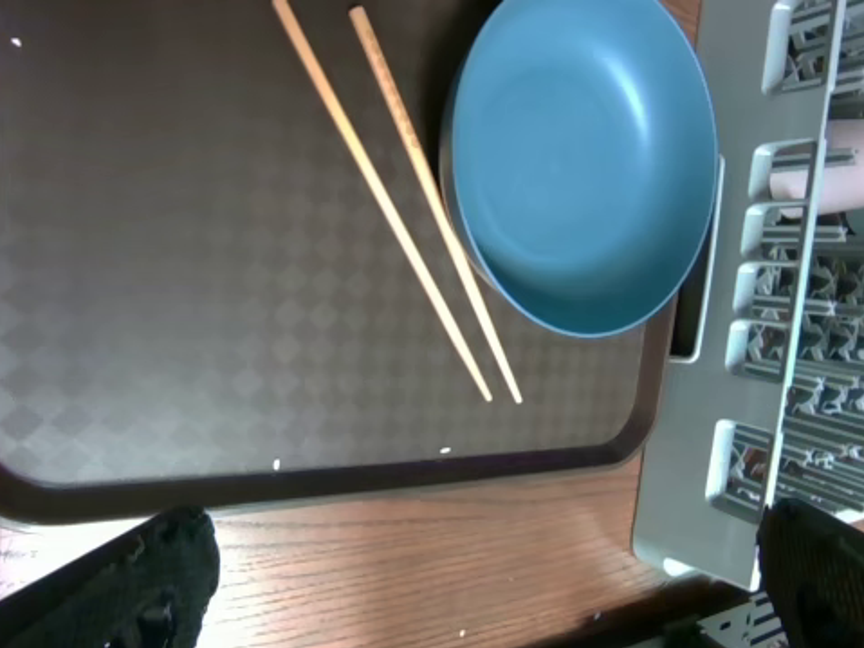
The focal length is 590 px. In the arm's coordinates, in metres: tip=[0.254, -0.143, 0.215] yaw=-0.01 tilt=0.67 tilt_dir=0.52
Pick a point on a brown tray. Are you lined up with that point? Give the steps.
Brown tray: pixel (192, 352)
Spot straight below the gripper: (215, 342)
Gap right in the picture ≈ -0.010 m
Gap up in the picture ≈ -0.004 m
Picture right, in the arm's axes = (cos(yaw), sin(yaw)) = (cos(-0.01), sin(-0.01)) = (1.000, -0.010)
Picture up, in the arm's axes = (-sin(yaw), cos(yaw)) = (0.010, 1.000)
Move = gap right × picture right + gap up × picture up = -0.010 × (1.000, -0.010) + (-0.004) × (0.010, 1.000) = (-0.010, -0.004) m
Goal = tip + move = (0.254, -0.143) + (-0.010, -0.004) = (0.244, -0.147) m
Distance to move = √((-0.010)² + (-0.004)²) = 0.011 m
Lined up (within 0.02 m)? 0.011 < 0.02, so yes
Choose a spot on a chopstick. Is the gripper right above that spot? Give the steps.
Chopstick: pixel (383, 201)
Spot straight below the gripper: (215, 342)
Gap right in the picture ≈ 0.086 m
Gap up in the picture ≈ 0.070 m
Picture right, in the arm's axes = (cos(yaw), sin(yaw)) = (cos(-0.01), sin(-0.01)) = (1.000, -0.010)
Picture up, in the arm's axes = (-sin(yaw), cos(yaw)) = (0.010, 1.000)
Move = gap right × picture right + gap up × picture up = 0.086 × (1.000, -0.010) + 0.070 × (0.010, 1.000) = (0.087, 0.069) m
Goal = tip + move = (0.254, -0.143) + (0.087, 0.069) = (0.341, -0.074) m
Distance to move = √(0.087² + 0.069²) = 0.111 m
Lined up (within 0.02 m)? 0.111 ≥ 0.02, so no
